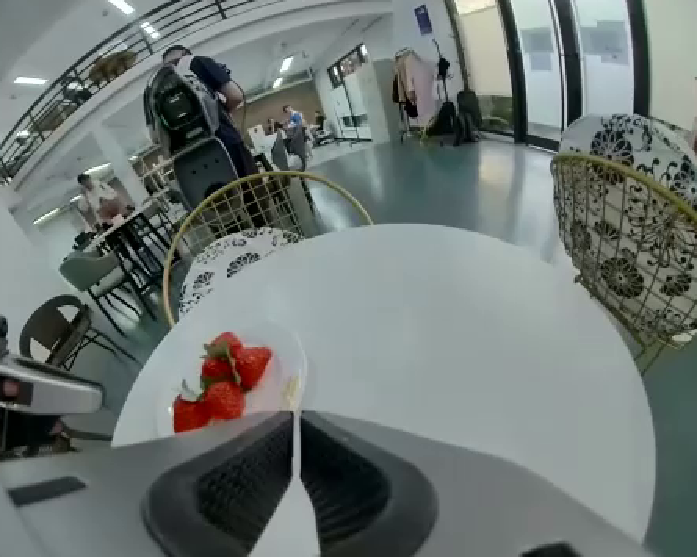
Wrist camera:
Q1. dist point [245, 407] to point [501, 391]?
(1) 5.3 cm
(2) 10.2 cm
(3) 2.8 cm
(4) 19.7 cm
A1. (4) 19.7 cm

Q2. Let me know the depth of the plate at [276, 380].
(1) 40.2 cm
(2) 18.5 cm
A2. (2) 18.5 cm

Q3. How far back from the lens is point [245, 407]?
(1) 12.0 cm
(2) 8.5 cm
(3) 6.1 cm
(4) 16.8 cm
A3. (4) 16.8 cm

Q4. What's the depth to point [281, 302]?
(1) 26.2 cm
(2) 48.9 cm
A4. (1) 26.2 cm

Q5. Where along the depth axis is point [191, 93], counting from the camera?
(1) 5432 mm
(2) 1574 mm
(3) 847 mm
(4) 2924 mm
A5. (3) 847 mm

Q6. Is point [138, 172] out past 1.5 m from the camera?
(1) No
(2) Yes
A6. (2) Yes

